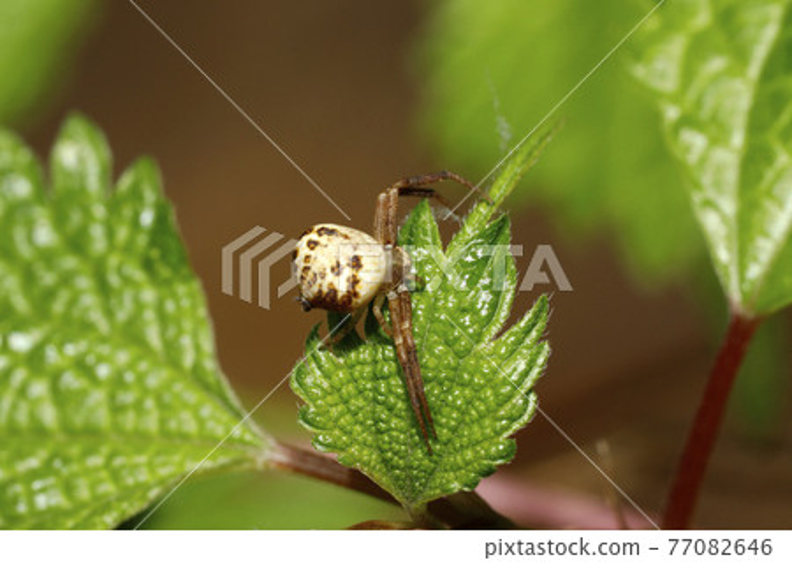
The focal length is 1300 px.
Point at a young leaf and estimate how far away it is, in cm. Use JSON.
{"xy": [447, 365], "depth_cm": 6.1}
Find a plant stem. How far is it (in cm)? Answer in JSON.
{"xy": [358, 481], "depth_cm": 6.2}
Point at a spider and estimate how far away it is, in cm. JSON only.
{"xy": [372, 277], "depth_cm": 6.8}
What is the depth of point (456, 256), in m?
0.06
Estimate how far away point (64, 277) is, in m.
0.06
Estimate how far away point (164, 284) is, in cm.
6.6
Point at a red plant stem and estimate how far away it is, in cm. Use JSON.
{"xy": [708, 421], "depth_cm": 6.4}
